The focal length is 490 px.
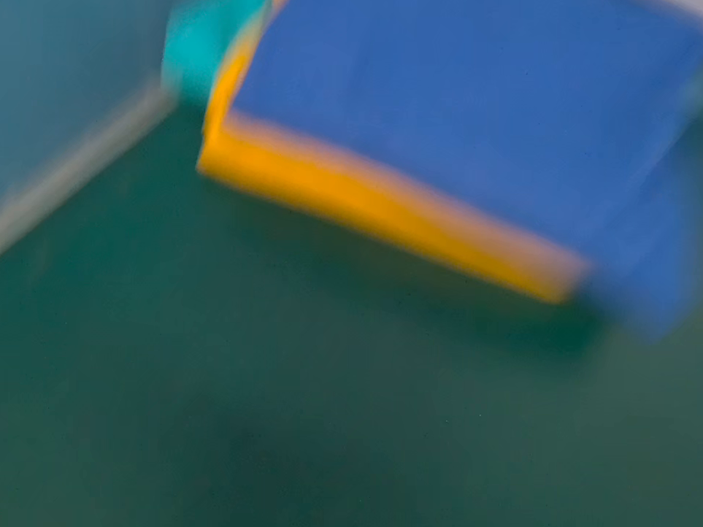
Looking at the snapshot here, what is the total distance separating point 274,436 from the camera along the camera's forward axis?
20.4 cm

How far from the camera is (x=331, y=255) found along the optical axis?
0.25 m

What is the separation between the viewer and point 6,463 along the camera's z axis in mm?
174

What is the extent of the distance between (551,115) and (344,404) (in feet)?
0.54

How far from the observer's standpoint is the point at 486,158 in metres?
0.24

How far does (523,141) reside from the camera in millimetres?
244

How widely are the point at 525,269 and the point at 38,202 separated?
0.25 m

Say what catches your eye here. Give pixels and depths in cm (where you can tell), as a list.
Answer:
- yellow t-shirt (374, 203): 24.8 cm
- teal t-shirt (217, 28)

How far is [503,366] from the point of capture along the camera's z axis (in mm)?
245

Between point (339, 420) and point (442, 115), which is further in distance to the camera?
point (442, 115)

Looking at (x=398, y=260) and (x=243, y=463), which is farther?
(x=398, y=260)

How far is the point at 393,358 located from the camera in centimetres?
23.3

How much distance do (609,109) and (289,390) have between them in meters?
0.20

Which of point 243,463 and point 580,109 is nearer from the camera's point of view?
point 243,463

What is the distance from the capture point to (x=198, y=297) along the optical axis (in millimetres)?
223

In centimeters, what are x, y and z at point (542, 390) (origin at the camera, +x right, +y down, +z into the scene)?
(8.7, 5.5, 24.4)

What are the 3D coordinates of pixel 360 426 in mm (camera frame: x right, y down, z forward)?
(3, 66, 215)

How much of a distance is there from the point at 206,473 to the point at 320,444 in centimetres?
4.8
